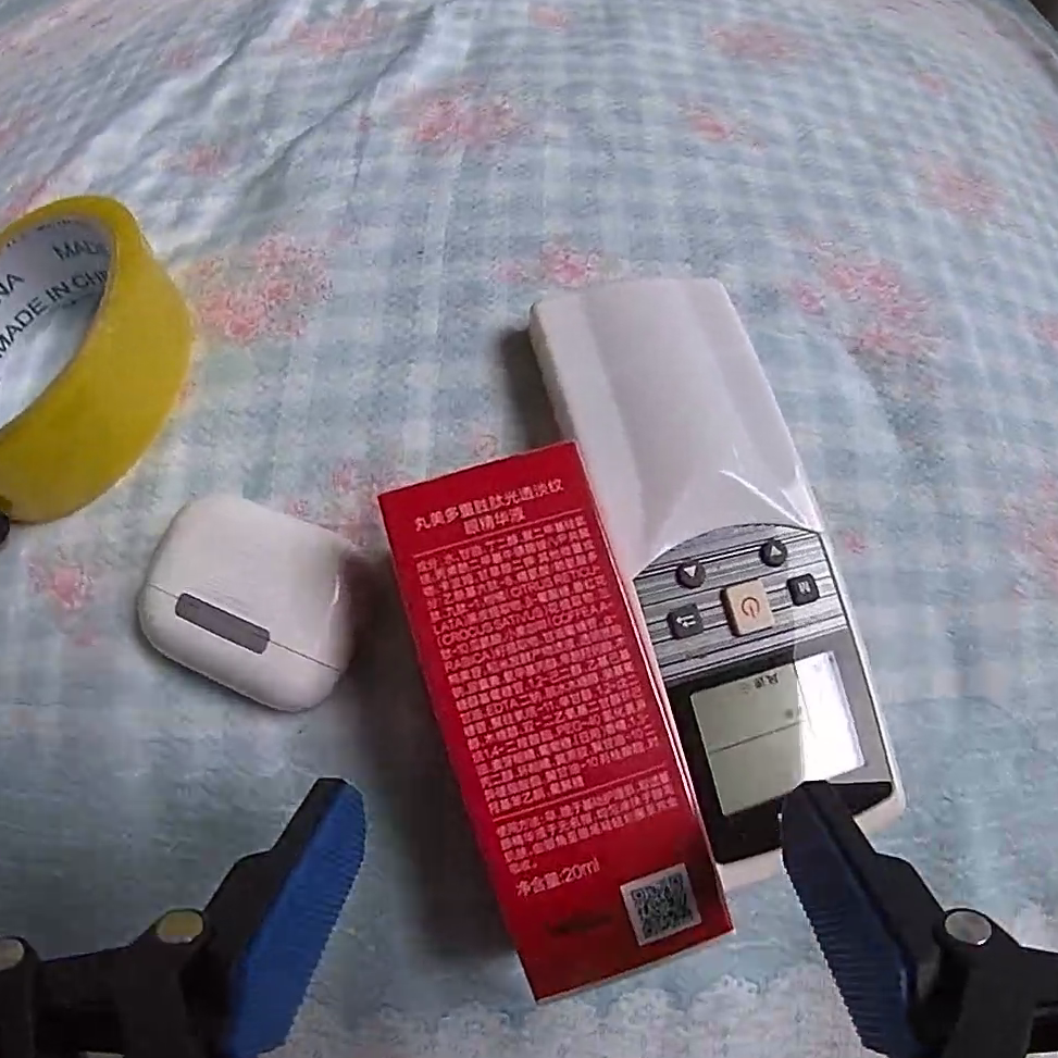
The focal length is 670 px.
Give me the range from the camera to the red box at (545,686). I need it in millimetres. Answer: 121
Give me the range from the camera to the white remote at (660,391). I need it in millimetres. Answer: 157
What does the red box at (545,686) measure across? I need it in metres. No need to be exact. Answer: 0.04
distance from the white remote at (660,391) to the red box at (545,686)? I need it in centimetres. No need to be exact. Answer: 8
